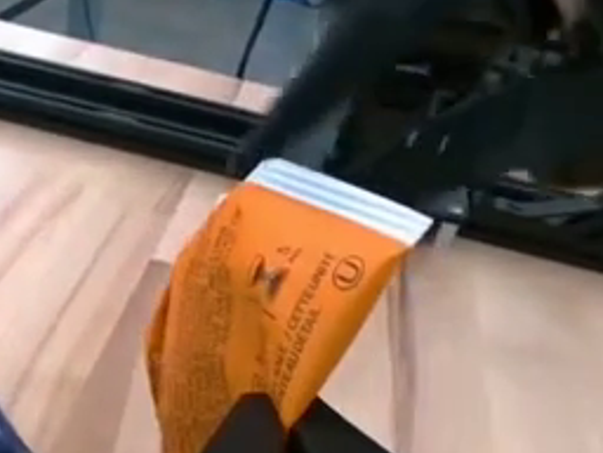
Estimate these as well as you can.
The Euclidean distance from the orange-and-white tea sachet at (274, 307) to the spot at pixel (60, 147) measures 42.7cm.
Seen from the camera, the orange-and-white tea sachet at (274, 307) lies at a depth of 10.2cm.
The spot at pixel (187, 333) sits 11.2cm from the camera.
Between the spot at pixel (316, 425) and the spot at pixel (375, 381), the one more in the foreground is the spot at pixel (316, 425).
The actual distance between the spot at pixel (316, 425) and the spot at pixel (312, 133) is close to 7.1cm.
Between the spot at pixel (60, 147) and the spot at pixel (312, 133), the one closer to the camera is the spot at pixel (312, 133).
